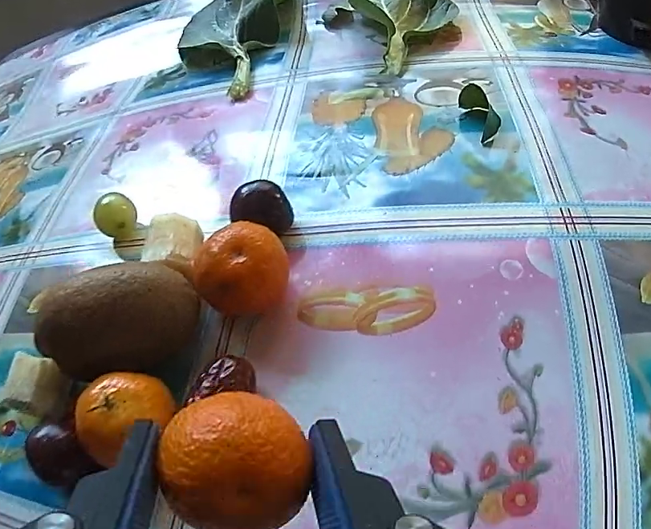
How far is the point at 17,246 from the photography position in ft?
0.87

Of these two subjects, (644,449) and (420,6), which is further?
(420,6)

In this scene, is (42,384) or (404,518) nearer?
(404,518)

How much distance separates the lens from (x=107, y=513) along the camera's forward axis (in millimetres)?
73

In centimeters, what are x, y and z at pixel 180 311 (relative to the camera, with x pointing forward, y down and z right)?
(17.2, 1.7, -5.2)

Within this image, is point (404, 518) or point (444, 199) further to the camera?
point (444, 199)

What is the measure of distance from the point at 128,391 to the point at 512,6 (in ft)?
1.26

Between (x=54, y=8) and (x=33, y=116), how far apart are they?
1.02 m

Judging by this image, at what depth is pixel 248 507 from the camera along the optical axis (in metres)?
0.10

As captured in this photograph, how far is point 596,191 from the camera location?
0.20 meters

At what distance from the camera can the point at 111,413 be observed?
14.3 cm

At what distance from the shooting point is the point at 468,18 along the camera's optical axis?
33.4cm

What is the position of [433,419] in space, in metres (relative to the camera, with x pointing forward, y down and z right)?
(0.156, 0.050, 0.037)

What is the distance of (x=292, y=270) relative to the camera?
0.682ft

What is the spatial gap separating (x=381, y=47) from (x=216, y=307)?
0.24m

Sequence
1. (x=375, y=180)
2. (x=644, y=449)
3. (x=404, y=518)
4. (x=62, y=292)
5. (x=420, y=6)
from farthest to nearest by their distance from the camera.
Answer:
(x=420, y=6) > (x=375, y=180) > (x=62, y=292) > (x=644, y=449) > (x=404, y=518)

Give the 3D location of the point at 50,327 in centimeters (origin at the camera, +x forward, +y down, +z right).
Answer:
(16.4, 2.3, -10.2)

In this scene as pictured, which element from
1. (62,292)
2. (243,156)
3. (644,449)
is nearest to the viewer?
(644,449)

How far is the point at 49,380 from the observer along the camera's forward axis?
170mm

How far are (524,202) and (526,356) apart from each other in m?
0.08

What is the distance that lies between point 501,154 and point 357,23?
0.19 meters

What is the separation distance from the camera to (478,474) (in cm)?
14.1

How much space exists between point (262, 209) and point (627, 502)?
18.0 cm
